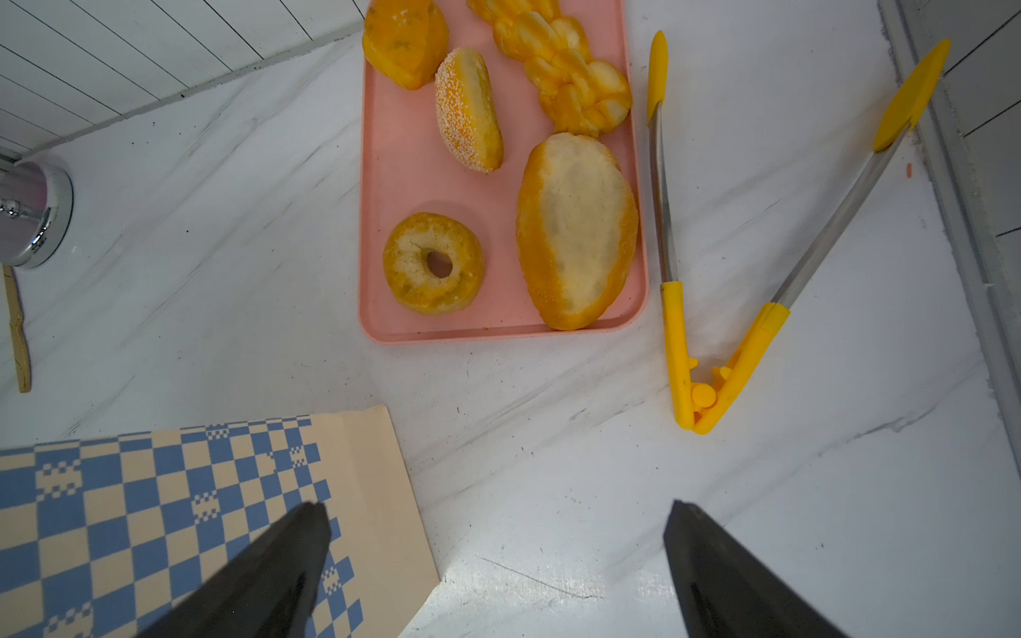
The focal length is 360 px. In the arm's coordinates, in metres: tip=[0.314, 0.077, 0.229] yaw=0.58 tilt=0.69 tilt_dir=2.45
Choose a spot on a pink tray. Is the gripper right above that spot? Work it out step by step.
Pink tray: at (412, 176)
Going straight down, the gripper lands at: (559, 436)
Offset right in the image ≈ -0.143 m
Offset up in the image ≈ 0.237 m
Image right, in the arm's axes = (cos(yaw), sin(yaw)) = (cos(0.58), sin(0.58)) = (0.836, 0.548)
Image up, in the arm's axes = (-sin(yaw), cos(yaw)) = (-0.548, 0.836)
Move = offset right × image right + offset up × image up = -0.143 × (0.836, 0.548) + 0.237 × (-0.548, 0.836) = (-0.249, 0.120) m
Goal = tip + move = (0.314, 0.077) + (-0.249, 0.120) = (0.065, 0.197) m
Distance to move = √((-0.249)² + 0.120²) = 0.276 m
Lined up (within 0.02 m)? 0.276 ≥ 0.02, so no
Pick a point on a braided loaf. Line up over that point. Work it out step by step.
Braided loaf: at (583, 87)
Going straight down, the gripper lands at: (559, 436)
Offset right in the image ≈ 0.029 m
Offset up in the image ≈ 0.275 m
Image right, in the arm's axes = (cos(yaw), sin(yaw)) = (cos(0.58), sin(0.58)) = (0.836, 0.548)
Image up, in the arm's axes = (-sin(yaw), cos(yaw)) = (-0.548, 0.836)
Move = offset right × image right + offset up × image up = 0.029 × (0.836, 0.548) + 0.275 × (-0.548, 0.836) = (-0.126, 0.246) m
Goal = tip + move = (0.314, 0.077) + (-0.126, 0.246) = (0.188, 0.323) m
Distance to move = √((-0.126)² + 0.246²) = 0.276 m
Lined up before moving (within 0.02 m)? 0.276 ≥ 0.02, so no
